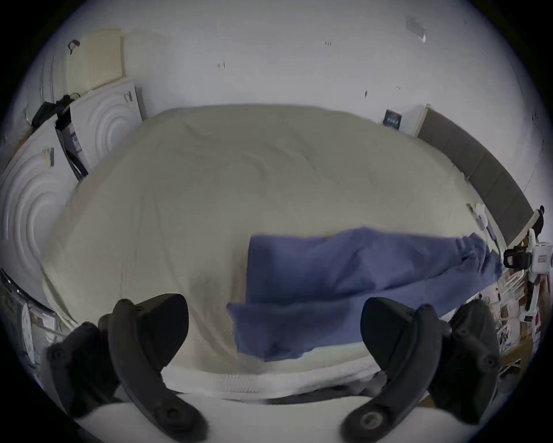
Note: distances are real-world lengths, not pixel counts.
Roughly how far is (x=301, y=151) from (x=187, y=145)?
0.324m

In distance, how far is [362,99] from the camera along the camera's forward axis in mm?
842

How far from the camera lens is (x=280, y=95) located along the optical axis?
846 mm

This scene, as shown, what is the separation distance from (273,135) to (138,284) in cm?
48.2

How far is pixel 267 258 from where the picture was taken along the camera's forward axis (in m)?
0.191

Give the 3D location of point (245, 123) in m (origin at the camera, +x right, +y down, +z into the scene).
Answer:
(-0.116, -0.362, 0.519)

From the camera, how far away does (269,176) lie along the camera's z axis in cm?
31.2

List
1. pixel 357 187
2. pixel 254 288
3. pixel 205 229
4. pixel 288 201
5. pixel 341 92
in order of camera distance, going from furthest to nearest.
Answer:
pixel 341 92 > pixel 357 187 > pixel 288 201 > pixel 205 229 > pixel 254 288

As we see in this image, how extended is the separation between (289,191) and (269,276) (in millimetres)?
162

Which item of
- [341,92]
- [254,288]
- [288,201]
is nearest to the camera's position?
[254,288]

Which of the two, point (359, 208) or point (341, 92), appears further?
point (341, 92)

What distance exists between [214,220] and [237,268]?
0.290 feet

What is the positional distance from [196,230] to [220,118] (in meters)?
0.568

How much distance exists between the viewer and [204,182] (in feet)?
0.967

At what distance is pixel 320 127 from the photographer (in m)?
0.544

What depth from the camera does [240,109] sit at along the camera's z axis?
0.683m

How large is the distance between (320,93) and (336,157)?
0.817 meters

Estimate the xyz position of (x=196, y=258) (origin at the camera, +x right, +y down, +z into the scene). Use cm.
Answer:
(-11.0, 5.0, 20.4)

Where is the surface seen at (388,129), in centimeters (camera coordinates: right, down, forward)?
(73.1, -60.9, 80.0)

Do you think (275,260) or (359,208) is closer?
(275,260)

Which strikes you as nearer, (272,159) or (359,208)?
(359,208)

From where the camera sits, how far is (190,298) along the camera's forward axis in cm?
17.1

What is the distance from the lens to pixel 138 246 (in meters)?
0.202
